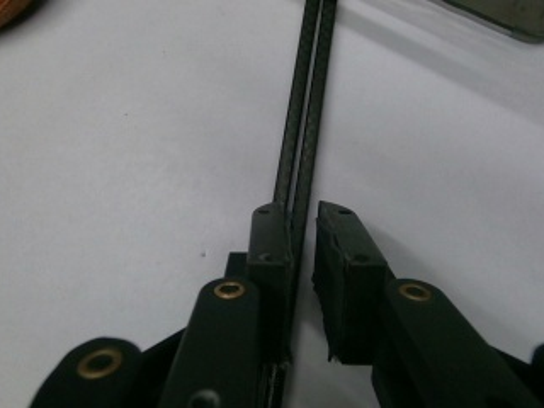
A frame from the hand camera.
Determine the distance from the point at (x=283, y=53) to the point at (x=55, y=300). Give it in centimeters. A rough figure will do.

12 cm

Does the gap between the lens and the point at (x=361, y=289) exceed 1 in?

yes

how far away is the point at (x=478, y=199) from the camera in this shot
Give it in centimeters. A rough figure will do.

12 cm

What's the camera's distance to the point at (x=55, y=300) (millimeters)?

116 mm

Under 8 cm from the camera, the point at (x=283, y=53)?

no

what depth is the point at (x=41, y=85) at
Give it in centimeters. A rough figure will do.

15 cm

